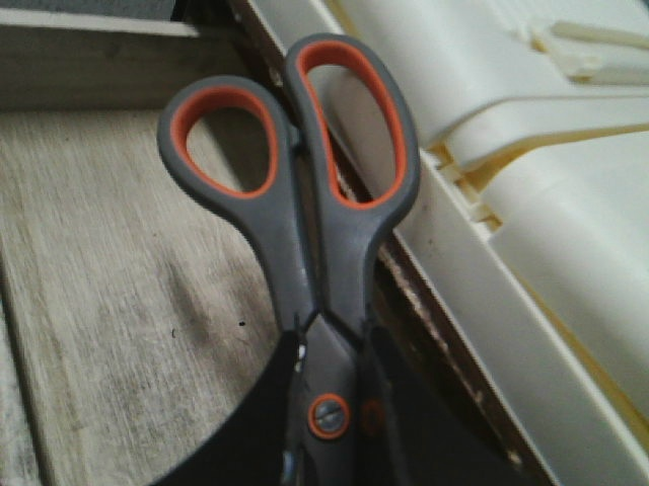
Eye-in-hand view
- depth of the point at (x=558, y=115): 6.0 inches
- the point at (x=243, y=431) to the point at (x=558, y=115) straight line: 5.2 inches
- distance from camera to the point at (x=536, y=138): 5.6 inches
- camera range to the point at (x=347, y=136): 6.8 inches
- the point at (x=542, y=204) depth (from camera): 5.3 inches
- the point at (x=43, y=174) camera range: 8.3 inches
